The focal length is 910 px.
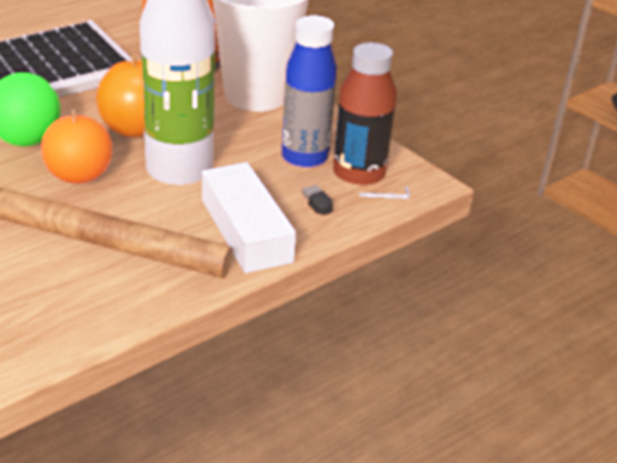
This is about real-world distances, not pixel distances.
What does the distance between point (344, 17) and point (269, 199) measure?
223.9 centimetres

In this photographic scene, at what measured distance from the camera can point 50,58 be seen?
909 millimetres

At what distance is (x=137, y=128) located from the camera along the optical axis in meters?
0.80

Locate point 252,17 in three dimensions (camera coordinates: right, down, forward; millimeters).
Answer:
(-49, -191, 809)

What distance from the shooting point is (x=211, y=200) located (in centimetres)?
73.6

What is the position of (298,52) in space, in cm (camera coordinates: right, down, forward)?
(-0.8, -14.8, 75.4)

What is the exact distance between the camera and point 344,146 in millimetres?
777

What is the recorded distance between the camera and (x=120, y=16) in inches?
40.85

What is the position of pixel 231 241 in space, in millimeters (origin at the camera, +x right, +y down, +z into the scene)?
(-59, 8, 706)

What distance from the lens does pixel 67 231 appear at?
2.274 ft

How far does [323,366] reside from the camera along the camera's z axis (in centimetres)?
168.0

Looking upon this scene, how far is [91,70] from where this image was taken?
89.4 cm

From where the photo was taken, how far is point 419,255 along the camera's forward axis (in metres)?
1.95
